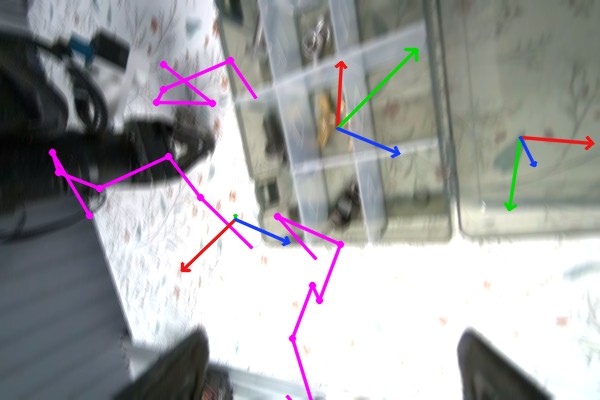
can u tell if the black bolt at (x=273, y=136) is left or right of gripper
left
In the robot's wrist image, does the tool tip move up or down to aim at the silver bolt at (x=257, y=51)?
up
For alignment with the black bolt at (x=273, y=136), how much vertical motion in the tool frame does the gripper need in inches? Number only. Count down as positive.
-0.7
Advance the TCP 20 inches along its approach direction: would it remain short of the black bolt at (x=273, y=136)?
no
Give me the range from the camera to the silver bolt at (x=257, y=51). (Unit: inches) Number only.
10.5
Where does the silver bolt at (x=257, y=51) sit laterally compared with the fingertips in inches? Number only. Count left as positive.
3.1
